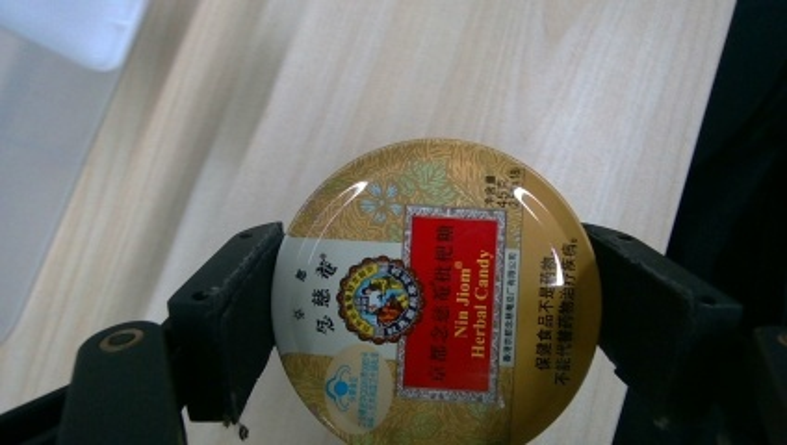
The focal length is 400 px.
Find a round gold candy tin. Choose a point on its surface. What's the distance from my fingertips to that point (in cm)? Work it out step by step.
Where the fingertips would meet: pixel (428, 249), depth ≈ 11.4 cm
Round gold candy tin: pixel (438, 293), depth ≈ 8.0 cm
Ahead = object depth - fingertip depth = 8.0 - 11.4 = -3.4 cm
Right of the fingertips ≈ -0.1 cm
Down from the fingertips ≈ 0.7 cm
Distance = √(ahead² + right² + down²) = √((-3.4)² + (-0.1)² + 0.7²) = 3.5 cm
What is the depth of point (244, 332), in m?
0.074
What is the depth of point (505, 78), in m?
0.166
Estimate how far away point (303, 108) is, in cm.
16.4
